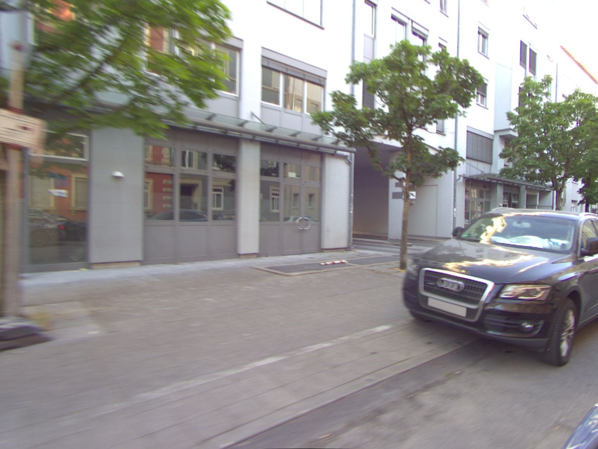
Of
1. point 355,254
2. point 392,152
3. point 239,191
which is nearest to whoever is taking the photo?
point 239,191

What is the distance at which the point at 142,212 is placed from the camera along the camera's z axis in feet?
30.1

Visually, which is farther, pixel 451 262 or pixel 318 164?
pixel 318 164

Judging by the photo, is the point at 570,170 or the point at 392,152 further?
the point at 570,170

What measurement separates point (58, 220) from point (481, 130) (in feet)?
67.8

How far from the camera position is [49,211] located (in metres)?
9.75

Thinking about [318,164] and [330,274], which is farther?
[318,164]

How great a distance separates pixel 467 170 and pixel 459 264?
1775 cm

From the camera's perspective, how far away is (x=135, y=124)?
15.9 ft

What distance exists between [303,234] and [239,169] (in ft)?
10.4

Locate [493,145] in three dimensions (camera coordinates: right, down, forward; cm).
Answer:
(1181, -462, 2215)

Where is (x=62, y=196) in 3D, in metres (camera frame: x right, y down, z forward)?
(-6.29, -0.73, 10.06)

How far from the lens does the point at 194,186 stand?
909 inches

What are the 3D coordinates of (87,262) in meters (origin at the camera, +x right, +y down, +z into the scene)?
(-4.80, 0.83, 8.57)

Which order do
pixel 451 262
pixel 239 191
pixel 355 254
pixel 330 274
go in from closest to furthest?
pixel 451 262 < pixel 330 274 < pixel 239 191 < pixel 355 254

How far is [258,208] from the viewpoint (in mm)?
11258

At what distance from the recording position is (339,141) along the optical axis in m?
9.95

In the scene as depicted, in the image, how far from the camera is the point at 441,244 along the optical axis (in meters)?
4.92

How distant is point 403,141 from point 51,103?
29.5ft

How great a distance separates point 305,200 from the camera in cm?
1542

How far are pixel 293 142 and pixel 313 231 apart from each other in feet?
9.94

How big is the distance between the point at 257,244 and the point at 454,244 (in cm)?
730

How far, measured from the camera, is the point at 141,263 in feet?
30.5
